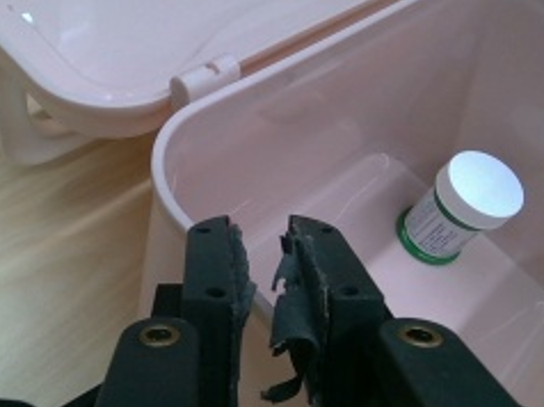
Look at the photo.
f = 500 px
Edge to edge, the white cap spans thirty-eight millimetres.
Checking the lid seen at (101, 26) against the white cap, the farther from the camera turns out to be the white cap.
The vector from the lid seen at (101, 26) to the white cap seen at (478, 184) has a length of one hundred eighty-eight millimetres.
